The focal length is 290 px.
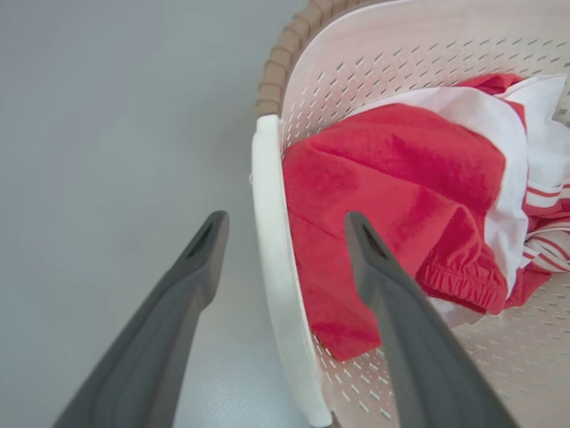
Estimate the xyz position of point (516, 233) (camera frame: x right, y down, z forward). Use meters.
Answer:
(0.163, 0.014, 0.205)

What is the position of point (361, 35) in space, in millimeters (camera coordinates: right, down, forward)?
(38, -89, 141)

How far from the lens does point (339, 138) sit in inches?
6.83

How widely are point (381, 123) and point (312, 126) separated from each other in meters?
0.045

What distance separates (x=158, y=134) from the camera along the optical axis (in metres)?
0.251

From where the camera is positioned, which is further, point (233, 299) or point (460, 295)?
point (233, 299)

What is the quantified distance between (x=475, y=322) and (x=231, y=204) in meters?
0.219

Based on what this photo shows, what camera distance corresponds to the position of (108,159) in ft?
0.800

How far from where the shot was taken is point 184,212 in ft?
0.827

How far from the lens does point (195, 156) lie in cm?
25.5

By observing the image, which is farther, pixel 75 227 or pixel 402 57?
pixel 75 227

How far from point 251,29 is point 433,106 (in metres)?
0.166

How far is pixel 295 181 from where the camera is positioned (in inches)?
6.78

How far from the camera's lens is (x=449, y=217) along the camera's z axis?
161 millimetres

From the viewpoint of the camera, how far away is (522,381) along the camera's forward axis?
18.1 cm

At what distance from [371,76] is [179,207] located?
0.183 meters

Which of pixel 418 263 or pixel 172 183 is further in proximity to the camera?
pixel 172 183

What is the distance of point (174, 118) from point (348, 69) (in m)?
0.162

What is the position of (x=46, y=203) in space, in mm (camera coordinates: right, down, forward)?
(-200, -9, 231)

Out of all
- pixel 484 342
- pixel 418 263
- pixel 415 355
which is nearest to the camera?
pixel 415 355

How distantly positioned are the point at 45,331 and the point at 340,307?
24.0 centimetres

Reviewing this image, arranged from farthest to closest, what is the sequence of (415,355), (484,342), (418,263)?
1. (484,342)
2. (418,263)
3. (415,355)

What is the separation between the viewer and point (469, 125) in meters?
0.183
